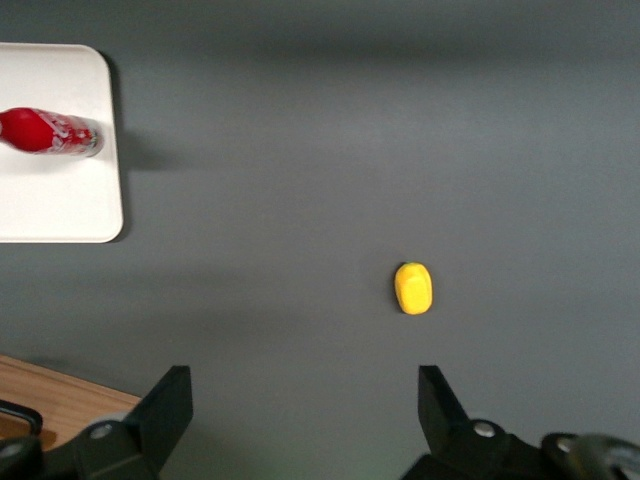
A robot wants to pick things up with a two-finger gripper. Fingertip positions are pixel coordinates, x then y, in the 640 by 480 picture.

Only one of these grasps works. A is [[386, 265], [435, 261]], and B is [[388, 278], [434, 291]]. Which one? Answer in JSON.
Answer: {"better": "B", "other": "slips"}

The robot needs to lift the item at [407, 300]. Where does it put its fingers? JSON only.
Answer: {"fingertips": [[388, 288], [434, 282]]}

